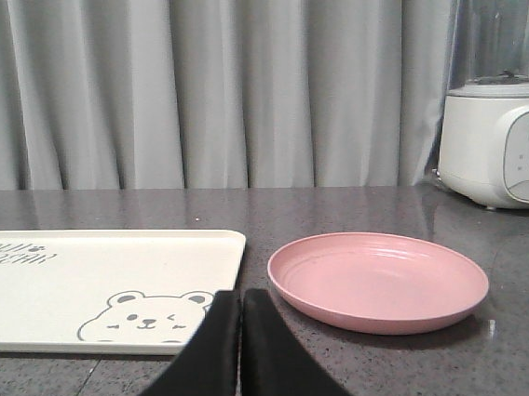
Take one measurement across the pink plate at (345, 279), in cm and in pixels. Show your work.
Actual size ≈ 18.6 cm
Opposite edges: (268, 271), (485, 295)
Size in the image = √((485 − 268)² + (295 − 271)²) = 218 px
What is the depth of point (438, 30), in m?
0.791
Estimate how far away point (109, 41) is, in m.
0.854
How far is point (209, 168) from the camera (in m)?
0.905
